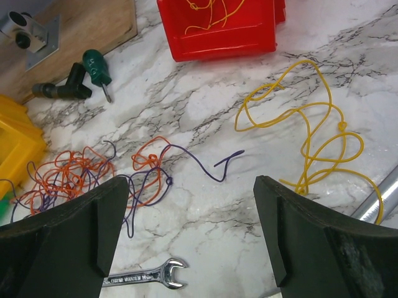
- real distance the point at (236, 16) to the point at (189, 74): 9.1 centimeters
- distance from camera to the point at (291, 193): 11.0 centimeters
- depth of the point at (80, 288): 9.1 centimeters
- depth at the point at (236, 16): 30.0 centimeters
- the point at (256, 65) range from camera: 27.2 centimeters
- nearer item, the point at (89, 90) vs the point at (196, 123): the point at (196, 123)
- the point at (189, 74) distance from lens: 31.2 centimeters
